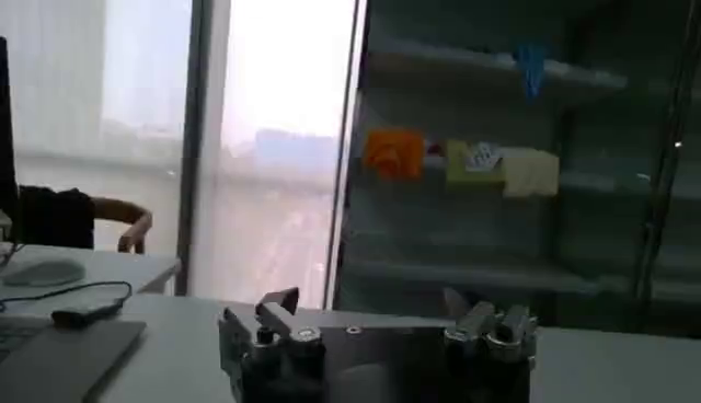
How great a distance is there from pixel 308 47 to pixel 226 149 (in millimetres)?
601

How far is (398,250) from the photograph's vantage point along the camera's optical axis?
1.351 m

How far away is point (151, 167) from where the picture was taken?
5.550 feet

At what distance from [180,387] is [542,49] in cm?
132.1

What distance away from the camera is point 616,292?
47.25 inches

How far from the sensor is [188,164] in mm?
1675

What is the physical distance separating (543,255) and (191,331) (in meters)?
1.499

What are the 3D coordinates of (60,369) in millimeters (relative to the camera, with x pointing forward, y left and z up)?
(352, 286, -161)

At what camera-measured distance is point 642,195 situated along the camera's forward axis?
113.2 centimetres

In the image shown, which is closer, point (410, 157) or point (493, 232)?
point (410, 157)

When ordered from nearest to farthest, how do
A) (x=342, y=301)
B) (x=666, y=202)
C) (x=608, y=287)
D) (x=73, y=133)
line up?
(x=666, y=202) → (x=608, y=287) → (x=342, y=301) → (x=73, y=133)

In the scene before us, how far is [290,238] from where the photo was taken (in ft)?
5.677

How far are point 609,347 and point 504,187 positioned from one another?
0.638m

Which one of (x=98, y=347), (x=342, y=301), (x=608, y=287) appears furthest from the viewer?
(x=342, y=301)

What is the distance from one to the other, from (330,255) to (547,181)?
0.962 m

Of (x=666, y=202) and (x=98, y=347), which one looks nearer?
(x=98, y=347)

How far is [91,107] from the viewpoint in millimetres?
1648

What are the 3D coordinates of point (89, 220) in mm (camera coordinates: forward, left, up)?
(1471, 1077, -60)

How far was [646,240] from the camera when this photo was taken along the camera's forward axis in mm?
1107

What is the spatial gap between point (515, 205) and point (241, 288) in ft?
4.337

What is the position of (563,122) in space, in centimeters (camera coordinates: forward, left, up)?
(152.8, -90.2, 35.8)

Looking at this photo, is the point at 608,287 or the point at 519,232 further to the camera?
the point at 519,232

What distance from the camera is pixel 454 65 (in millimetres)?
1194
